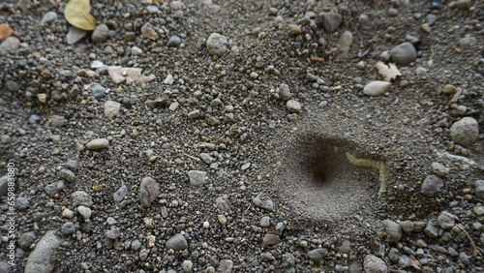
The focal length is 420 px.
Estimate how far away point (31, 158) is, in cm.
17.7
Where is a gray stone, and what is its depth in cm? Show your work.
Pixel: (148, 191)
Edges: (145, 206), (150, 177)
Apparent size = sqrt((150 - 145)^2 + (206 - 177)^2) = 29 px
True size: about 1.2 cm
Distance from the camera = focal length * true size / apparent size = 420 * 1.2 / 29 = 17.4 cm
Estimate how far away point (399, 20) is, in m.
0.204
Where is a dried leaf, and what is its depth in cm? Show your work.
Pixel: (128, 75)
Edges: (107, 72), (154, 78)
Apparent size = sqrt((154 - 107)^2 + (78 - 72)^2) = 47 px
True size: about 2.2 cm
Distance from the camera = focal length * true size / apparent size = 420 * 2.2 / 47 = 19.7 cm
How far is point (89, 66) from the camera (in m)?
0.197
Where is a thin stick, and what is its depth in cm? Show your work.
Pixel: (471, 241)
Edges: (460, 225), (479, 255)
Apparent size = sqrt((479 - 460)^2 + (255 - 225)^2) = 36 px
True size: about 1.3 cm
Distance from the camera = focal length * true size / apparent size = 420 * 1.3 / 36 = 15.2 cm
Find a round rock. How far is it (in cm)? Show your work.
Pixel: (465, 132)
Edges: (454, 141), (476, 121)
Apparent size = sqrt((476 - 454)^2 + (141 - 121)^2) = 30 px
True size: about 1.2 cm
Distance from the camera = focal length * true size / apparent size = 420 * 1.2 / 30 = 16.8 cm
